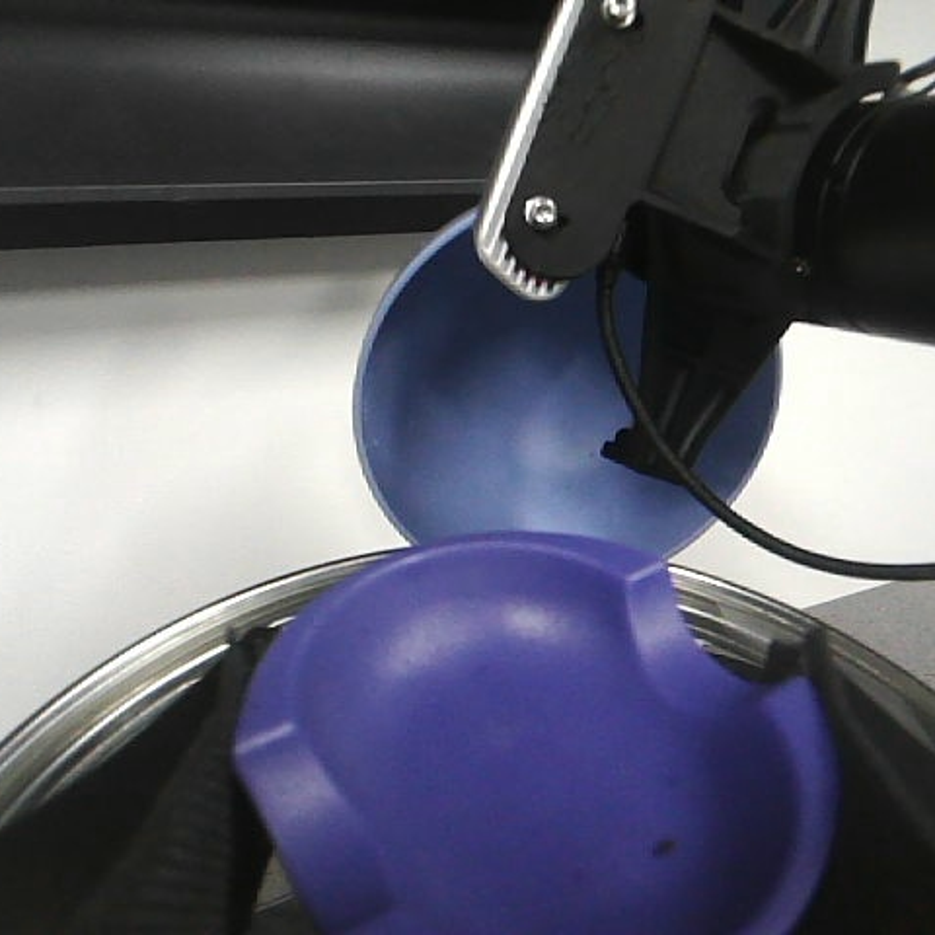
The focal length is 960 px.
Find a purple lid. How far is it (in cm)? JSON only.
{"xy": [495, 741], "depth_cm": 9.9}
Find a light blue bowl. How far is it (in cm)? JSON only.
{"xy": [489, 408], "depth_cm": 34.5}
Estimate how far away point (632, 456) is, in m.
0.29
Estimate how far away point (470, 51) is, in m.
0.46
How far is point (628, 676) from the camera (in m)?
0.10
